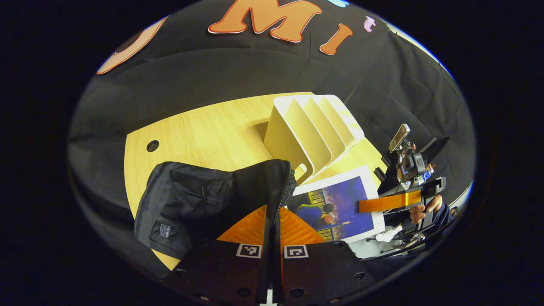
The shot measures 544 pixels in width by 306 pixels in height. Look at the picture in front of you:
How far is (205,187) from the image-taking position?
29.7 centimetres

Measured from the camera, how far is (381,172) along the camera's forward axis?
0.57 meters

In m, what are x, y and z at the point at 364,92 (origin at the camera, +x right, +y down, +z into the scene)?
(0.827, -0.627, 0.865)

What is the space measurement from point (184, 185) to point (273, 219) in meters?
0.27

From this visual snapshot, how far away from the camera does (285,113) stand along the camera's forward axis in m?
0.45

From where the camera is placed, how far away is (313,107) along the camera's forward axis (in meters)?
0.45

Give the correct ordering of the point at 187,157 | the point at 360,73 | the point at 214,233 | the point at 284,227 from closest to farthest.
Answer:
the point at 284,227, the point at 214,233, the point at 187,157, the point at 360,73

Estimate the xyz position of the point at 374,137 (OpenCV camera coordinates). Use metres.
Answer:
(1.004, -0.198, 1.022)

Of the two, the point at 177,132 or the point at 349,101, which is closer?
the point at 177,132

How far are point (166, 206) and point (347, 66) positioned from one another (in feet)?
3.98

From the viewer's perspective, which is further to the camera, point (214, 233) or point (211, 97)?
point (211, 97)

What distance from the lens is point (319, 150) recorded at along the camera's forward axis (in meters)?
0.40

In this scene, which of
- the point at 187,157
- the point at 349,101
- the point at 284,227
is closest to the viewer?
the point at 284,227

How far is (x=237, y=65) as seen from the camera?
0.40 m

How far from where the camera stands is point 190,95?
0.43m

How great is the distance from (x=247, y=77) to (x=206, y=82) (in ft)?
0.59

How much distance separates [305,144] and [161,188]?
17.85 inches

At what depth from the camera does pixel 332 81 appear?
2.500 ft

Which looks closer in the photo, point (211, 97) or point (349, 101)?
point (211, 97)

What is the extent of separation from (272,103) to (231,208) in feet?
1.89

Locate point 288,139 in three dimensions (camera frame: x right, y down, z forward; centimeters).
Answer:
(4.8, -4.9, 36.3)

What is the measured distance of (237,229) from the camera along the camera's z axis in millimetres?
88

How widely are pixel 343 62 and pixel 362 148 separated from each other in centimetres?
64.3
